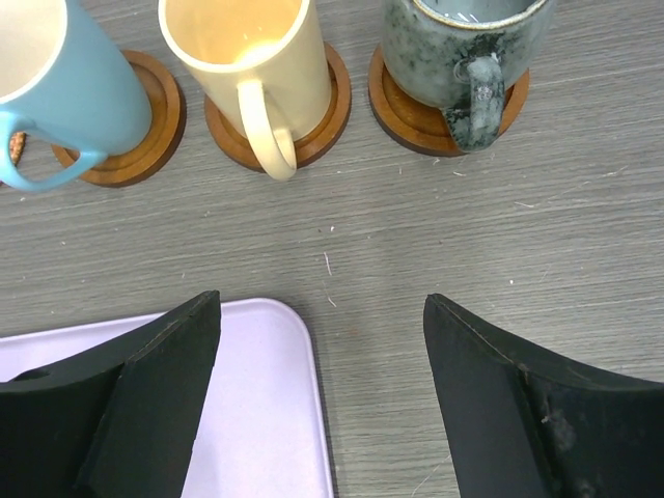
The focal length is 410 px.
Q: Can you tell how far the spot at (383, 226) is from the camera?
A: 11.1 inches
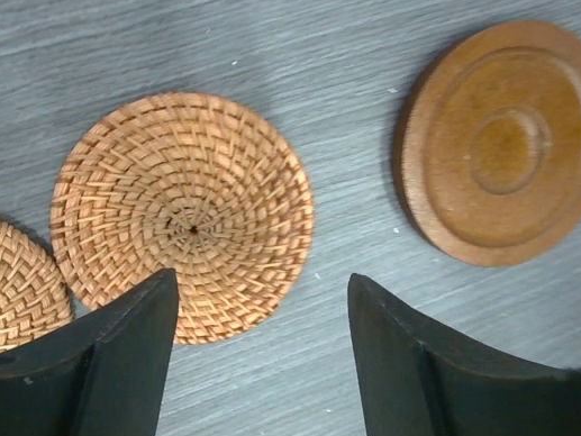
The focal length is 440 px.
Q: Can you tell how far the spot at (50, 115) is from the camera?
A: 6.4 inches
